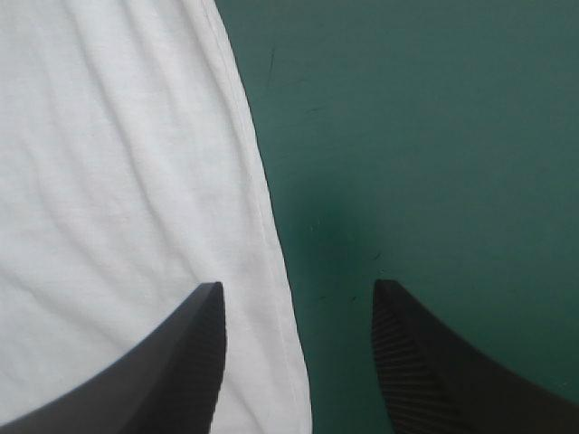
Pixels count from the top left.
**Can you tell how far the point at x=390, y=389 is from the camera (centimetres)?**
10.5 cm

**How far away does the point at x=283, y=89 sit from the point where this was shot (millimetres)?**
299 mm

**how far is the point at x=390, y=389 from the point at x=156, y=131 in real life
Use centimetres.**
23.9 cm

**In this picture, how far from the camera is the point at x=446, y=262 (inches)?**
11.5 in

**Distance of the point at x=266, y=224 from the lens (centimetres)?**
29.7 cm

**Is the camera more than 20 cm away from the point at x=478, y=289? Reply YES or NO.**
YES

